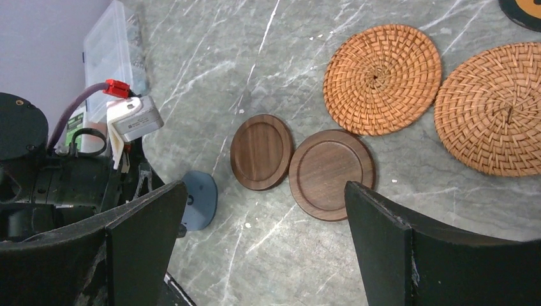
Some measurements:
**Question:** How far does the hand need to go straight ahead to be even with the black coaster near (521, 14)?
A) 1.3 in
B) 2.6 in
C) 0.6 in
D) 5.2 in
**Answer:** D) 5.2 in

**Question:** What's the along-axis gap between the gripper tips and the tan woven coaster near (382, 81)?
A) 5.2 in
B) 9.1 in
C) 15.7 in
D) 3.0 in
**Answer:** A) 5.2 in

**Question:** how much to nudge the hand left or right for the black coaster near (521, 14)
A) 7.5 in to the left
B) 7.5 in to the right
**Answer:** B) 7.5 in to the right

**Question:** Where's the tan woven coaster near (382, 81) relative to the claw, left or right?
A) right
B) left
**Answer:** A) right

